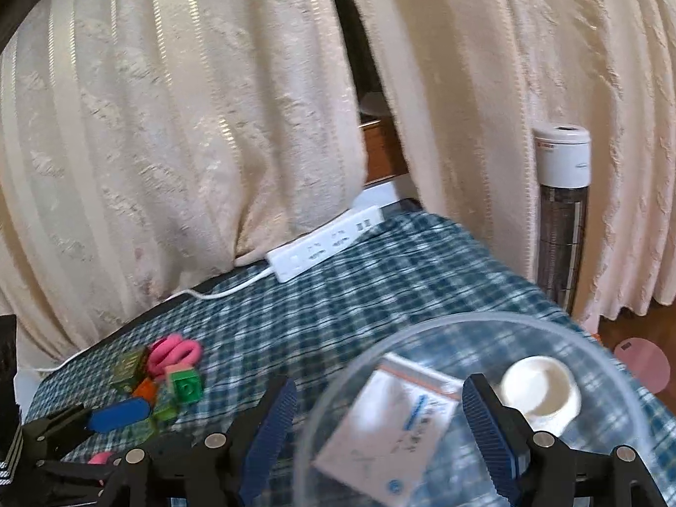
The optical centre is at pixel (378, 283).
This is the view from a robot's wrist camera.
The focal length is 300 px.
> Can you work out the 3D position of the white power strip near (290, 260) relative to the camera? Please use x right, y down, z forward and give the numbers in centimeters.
(-13.1, -5.5, 42.2)
